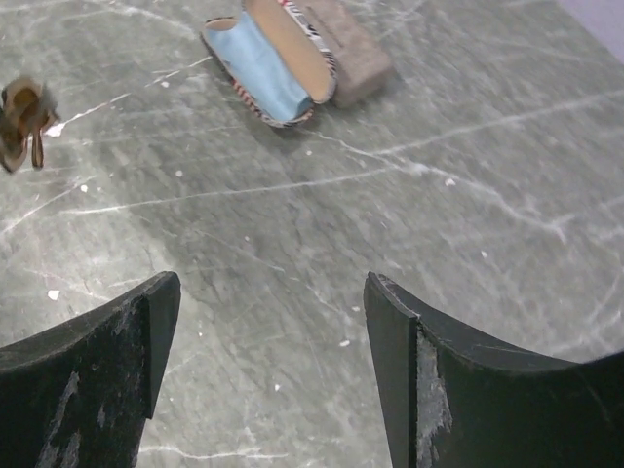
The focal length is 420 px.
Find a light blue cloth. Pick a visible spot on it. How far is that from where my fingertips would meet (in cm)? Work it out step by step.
Where the fingertips would meet: at (271, 285), depth ≈ 14.9 cm
Light blue cloth: at (250, 56), depth ≈ 45.4 cm
Forward = object depth − fingertip depth = 45.4 − 14.9 = 30.5 cm
Right of the fingertips ≈ -3.4 cm
Down from the fingertips ≈ -20.8 cm
Total distance = √(forward² + right² + down²) = √(30.5² + (-3.4)² + (-20.8)²) = 37.1 cm
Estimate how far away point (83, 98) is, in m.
0.46
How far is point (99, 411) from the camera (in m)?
0.09
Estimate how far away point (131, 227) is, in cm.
40.3
